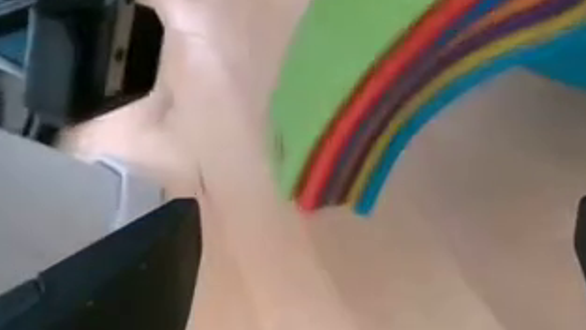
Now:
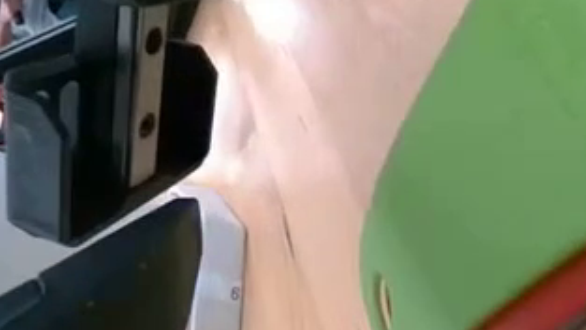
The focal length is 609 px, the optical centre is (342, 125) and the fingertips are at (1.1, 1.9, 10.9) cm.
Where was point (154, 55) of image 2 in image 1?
[129, 6]
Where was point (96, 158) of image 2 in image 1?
[84, 75]
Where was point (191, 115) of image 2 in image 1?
[146, 57]
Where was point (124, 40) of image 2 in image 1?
out of view
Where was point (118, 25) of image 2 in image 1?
out of view
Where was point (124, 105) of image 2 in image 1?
[106, 39]
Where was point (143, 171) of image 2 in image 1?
[113, 87]
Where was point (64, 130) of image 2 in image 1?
[79, 48]
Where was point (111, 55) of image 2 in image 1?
[100, 2]
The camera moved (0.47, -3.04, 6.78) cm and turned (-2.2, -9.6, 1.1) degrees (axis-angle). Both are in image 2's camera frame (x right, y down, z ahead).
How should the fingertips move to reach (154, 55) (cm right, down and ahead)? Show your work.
Same point in image 1: (129, 6)
Lens distortion: small
Corrected for the turn = (129, 6) rotated by (2.2, 9.6, -1.1) degrees = (235, -10)
Shift in x = 235 - 154 = 81 px
Pixels from centre = 235 - 342 = -107 px
Depth = (focal length · move right - pixels from centre · move ahead) / shift = (609 · 0.47 - (-107) · 6.78) / 81 = (286.23 - (-725.46)) / 81 = 1011.69 / 81 = 12.5 cm
Right of the camera = (x - centre x) · depth / focal length = (154 - 342) · 12.5 / 609 = -3.9 cm
Down from the camera = (y - centre y) · depth / focal length = (55 - 125) · 12.5 / 609 = -1.4 cm
From the fingertips = (right, down, depth) - fingertips = (-3.9, -1.4, 12.5) - (1.1, 1.9, 10.9) = (-5.0, -3.3, 1.6) cm
Would closing now pinch that exact spot? no
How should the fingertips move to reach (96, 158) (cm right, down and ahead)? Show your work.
Same point in image 1: (84, 75)
Lens distortion: small
Corrected for the turn = (84, 75) rotated by (2.2, 9.6, -1.1) degrees = (196, 58)
Shift in x = 196 - 96 = 100 px
Pixels from centre = 196 - 342 = -146 px
Depth = (focal length · move right - pixels from centre · move ahead) / shift = (609 · 0.47 - (-146) · 6.78) / 100 = (286.23 - (-989.88)) / 100 = 1276.11 / 100 = 12.8 cm
Right of the camera = (x - centre x) · depth / focal length = (96 - 342) · 12.8 / 609 = -5.2 cm
Down from the camera = (y - centre y) · depth / focal length = (158 - 125) · 12.8 / 609 = 0.7 cm
From the fingertips = (right, down, depth) - fingertips = (-5.2, 0.7, 12.8) - (1.1, 1.9, 10.9) = (-6.3, -1.2, 1.9) cm
Would closing now pinch that exact spot? no
